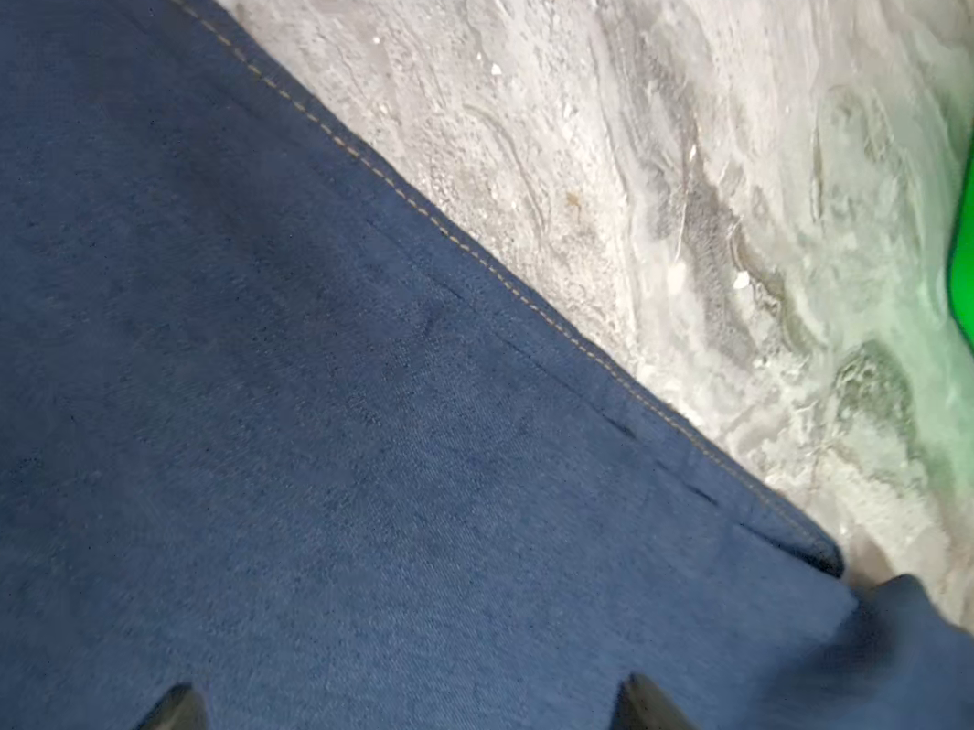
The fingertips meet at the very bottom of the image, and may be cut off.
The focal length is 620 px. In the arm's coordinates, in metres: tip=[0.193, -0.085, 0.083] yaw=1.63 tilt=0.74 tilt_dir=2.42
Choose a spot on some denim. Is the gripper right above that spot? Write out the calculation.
Denim: at (50, 400)
Spot straight below the gripper: (248, 592)
Offset right in the picture ≈ -0.042 m
Offset up in the picture ≈ 0.045 m
Picture right, in the arm's axes = (cos(yaw), sin(yaw)) = (cos(1.63), sin(1.63)) = (-0.059, 0.998)
Picture up, in the arm's axes = (-sin(yaw), cos(yaw)) = (-0.998, -0.059)
Move = offset right * picture right + offset up * picture up = -0.042 * (-0.059, 0.998) + 0.045 * (-0.998, -0.059) = (-0.042, -0.045) m
New position = tip + move = (0.193, -0.085) + (-0.042, -0.045) = (0.151, -0.130) m
Length of the move = sqrt((-0.042)^2 + (-0.045)^2) = 0.062 m
Lined up (within 0.02 m)? 0.062 >= 0.02, so no
